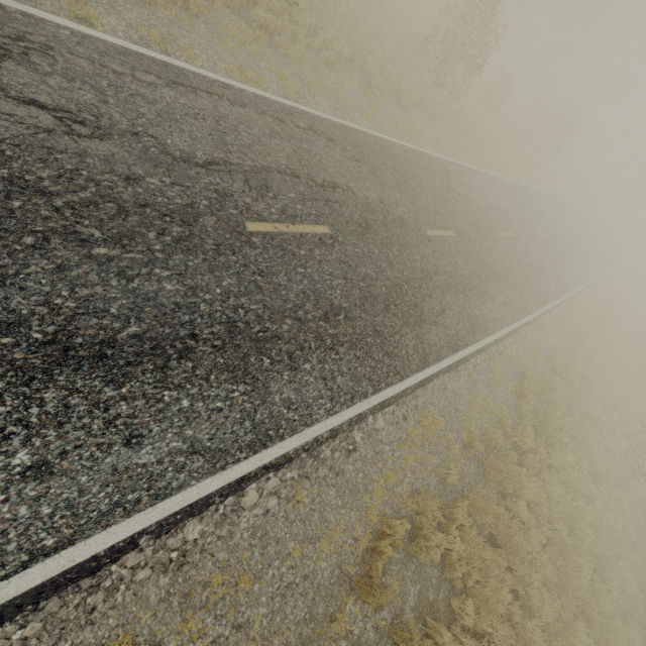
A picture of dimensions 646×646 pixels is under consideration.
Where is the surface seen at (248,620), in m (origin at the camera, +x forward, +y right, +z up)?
(3.90, -0.89, -3.59)

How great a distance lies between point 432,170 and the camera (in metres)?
11.8

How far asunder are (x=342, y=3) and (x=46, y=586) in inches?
703

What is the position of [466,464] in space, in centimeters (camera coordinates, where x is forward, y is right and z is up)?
(742, 330, -326)

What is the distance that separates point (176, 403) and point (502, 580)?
300 inches

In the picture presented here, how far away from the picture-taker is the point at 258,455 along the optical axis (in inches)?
177

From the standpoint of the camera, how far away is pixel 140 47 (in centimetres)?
576

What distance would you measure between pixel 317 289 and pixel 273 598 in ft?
15.2

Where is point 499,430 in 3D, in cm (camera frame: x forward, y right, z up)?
(829, 452, -276)

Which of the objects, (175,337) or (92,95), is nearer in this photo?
(175,337)

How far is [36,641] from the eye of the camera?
2.89 metres

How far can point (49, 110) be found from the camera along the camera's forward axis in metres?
4.33

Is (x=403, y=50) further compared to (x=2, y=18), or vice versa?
(x=403, y=50)

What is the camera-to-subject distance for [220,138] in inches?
237

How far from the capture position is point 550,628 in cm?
671

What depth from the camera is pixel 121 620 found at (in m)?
3.26

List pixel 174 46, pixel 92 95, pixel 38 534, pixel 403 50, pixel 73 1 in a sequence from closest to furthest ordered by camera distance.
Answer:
pixel 38 534, pixel 92 95, pixel 73 1, pixel 174 46, pixel 403 50

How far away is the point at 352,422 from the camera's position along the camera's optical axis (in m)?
5.76

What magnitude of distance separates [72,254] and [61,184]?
1.00m

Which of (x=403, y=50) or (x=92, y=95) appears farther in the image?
(x=403, y=50)

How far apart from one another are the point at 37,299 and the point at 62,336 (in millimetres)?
479

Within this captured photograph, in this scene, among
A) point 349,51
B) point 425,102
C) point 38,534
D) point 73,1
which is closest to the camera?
point 38,534

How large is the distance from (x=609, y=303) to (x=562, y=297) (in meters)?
10.7
